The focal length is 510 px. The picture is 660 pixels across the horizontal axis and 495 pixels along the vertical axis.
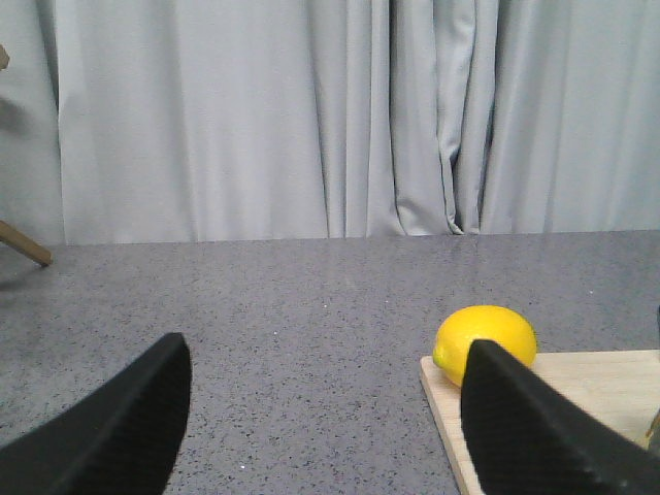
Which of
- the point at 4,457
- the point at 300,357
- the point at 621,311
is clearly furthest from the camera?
the point at 621,311

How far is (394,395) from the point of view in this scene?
1.439 ft

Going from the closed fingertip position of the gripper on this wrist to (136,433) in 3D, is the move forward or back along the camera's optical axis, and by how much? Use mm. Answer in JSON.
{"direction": "back", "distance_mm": 33}

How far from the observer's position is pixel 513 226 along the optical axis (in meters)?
0.795

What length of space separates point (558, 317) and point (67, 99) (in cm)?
65.2

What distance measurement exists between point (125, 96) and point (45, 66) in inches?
3.99

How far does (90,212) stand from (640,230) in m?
0.827

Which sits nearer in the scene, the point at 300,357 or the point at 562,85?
the point at 300,357

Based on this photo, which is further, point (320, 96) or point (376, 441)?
point (320, 96)

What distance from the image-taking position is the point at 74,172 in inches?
27.46

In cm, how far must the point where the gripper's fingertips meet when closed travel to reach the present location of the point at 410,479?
28.7

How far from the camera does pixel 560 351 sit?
1.649 feet

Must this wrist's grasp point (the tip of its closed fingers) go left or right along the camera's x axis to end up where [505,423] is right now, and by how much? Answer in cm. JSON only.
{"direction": "right", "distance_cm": 3.2}

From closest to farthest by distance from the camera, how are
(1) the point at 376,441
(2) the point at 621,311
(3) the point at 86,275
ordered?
(1) the point at 376,441, (2) the point at 621,311, (3) the point at 86,275

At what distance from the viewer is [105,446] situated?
0.236ft

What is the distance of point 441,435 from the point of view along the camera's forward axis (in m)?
0.387

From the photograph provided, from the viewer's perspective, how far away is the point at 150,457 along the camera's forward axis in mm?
90

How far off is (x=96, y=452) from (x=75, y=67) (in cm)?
68.7

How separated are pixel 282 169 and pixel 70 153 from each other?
11.08 inches

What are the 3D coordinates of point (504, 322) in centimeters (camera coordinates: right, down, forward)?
(13.7, 7.5, 40.2)

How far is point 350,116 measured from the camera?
2.285ft

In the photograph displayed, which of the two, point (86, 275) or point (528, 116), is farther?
point (528, 116)

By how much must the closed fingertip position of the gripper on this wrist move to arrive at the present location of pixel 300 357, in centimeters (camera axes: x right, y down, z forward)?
(-2.9, 9.3, 37.4)

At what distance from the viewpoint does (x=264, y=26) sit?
65.4 centimetres

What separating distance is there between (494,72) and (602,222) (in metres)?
0.304

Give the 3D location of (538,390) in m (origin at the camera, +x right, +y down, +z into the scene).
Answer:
(0.037, 0.029, 0.091)

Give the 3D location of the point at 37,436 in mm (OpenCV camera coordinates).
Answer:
(-41, 30, 72)
